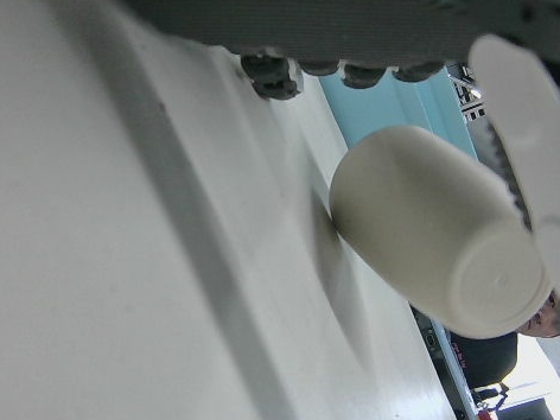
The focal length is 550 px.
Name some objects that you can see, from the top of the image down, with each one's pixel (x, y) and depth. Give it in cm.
light blue box: [432, 105]; 55.7 cm
white cup: [430, 218]; 23.0 cm

